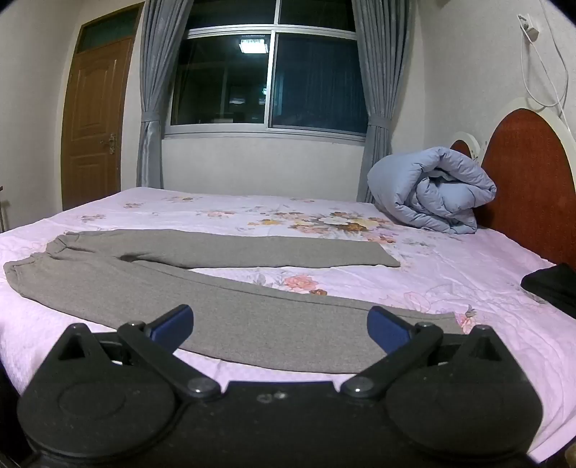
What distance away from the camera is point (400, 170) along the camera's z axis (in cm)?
91.9

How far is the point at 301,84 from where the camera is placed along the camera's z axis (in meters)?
1.755

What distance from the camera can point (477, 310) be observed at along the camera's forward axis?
0.386m

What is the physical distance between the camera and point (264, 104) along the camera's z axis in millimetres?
1814

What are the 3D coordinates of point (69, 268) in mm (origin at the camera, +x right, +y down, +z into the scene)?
(-422, 43, 403)

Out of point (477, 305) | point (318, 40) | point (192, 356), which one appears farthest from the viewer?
point (318, 40)

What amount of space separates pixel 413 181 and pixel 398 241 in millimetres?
288

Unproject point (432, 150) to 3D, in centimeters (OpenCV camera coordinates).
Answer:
(56.0, -36.4, 85.0)

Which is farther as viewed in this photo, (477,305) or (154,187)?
(154,187)

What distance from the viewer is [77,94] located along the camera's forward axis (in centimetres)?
162.5

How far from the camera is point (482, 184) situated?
82.7 cm

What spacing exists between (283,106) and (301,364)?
194.5cm

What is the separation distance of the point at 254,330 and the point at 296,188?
1.672 m

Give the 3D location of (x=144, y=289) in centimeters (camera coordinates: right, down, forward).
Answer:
(-22.6, 6.9, 39.0)

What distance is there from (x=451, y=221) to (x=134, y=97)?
7.600ft

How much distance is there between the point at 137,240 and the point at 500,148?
1.398 m

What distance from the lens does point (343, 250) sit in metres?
0.643

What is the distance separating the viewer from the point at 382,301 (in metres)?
0.416

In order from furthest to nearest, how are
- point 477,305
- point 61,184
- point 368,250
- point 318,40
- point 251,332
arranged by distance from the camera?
point 61,184
point 318,40
point 368,250
point 477,305
point 251,332

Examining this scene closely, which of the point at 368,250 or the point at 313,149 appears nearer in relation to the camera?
the point at 368,250

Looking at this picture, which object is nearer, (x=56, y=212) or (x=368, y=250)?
(x=368, y=250)

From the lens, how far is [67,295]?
316 millimetres

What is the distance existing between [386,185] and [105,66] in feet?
8.102
